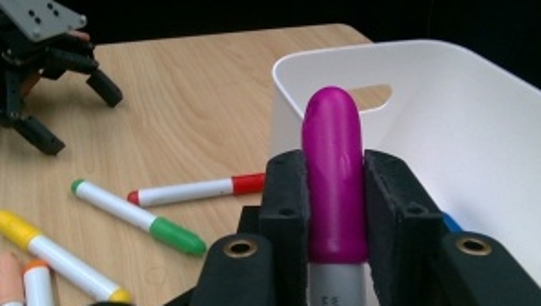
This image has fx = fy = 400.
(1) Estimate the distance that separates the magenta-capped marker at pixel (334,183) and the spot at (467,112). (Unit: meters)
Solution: Around 0.271 meters.
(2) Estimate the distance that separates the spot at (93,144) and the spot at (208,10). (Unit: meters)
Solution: Around 0.761 meters.
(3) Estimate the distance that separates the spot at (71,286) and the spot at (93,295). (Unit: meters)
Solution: Around 0.023 meters.
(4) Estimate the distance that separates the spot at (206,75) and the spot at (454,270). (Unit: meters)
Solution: Around 0.503 meters.
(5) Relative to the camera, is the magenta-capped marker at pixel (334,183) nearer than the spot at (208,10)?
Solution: Yep
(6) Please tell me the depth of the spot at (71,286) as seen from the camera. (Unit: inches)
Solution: Roughly 11.4 inches.
